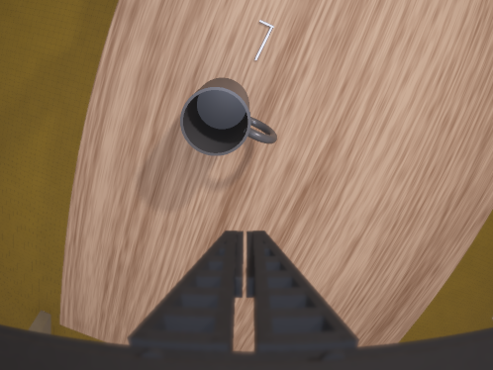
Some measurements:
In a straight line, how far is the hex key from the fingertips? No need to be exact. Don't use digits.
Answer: Three hundred forty-two millimetres.
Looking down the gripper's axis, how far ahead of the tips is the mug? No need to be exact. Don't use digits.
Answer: Three hundred thirty-two millimetres.
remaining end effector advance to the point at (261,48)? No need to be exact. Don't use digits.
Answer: Three hundred twenty-nine millimetres.
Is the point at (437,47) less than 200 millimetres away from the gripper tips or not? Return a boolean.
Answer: False
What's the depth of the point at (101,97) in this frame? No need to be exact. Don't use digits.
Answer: Four hundred twenty-eight millimetres.
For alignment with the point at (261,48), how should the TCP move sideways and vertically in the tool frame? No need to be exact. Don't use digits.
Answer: Right by eighteen millimetres, up by seventy-eight millimetres.
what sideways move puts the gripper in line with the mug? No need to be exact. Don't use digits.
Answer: Left by thirty-three millimetres.
